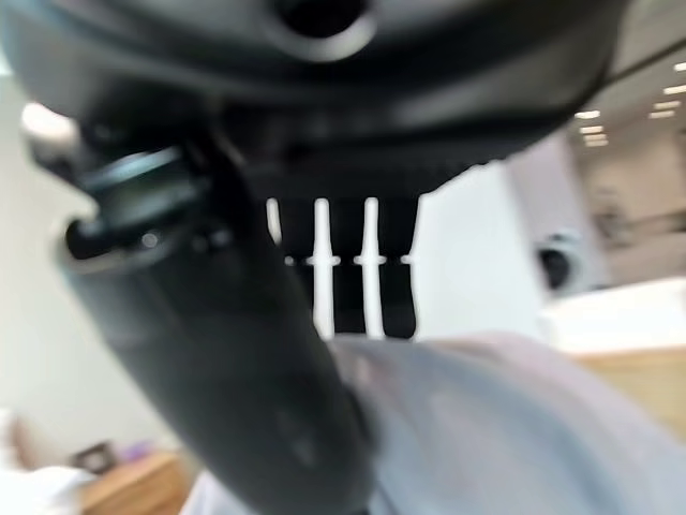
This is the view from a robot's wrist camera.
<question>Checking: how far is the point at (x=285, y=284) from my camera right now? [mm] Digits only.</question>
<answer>67</answer>
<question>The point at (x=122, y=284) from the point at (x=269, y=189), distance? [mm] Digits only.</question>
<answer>40</answer>
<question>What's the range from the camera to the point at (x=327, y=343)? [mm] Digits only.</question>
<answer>83</answer>
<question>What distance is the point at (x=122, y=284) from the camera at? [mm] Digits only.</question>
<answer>58</answer>
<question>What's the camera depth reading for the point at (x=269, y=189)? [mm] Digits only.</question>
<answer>84</answer>
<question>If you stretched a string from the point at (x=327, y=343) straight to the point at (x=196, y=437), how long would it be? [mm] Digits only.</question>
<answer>36</answer>
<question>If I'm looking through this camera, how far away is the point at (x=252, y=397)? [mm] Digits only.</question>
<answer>70</answer>
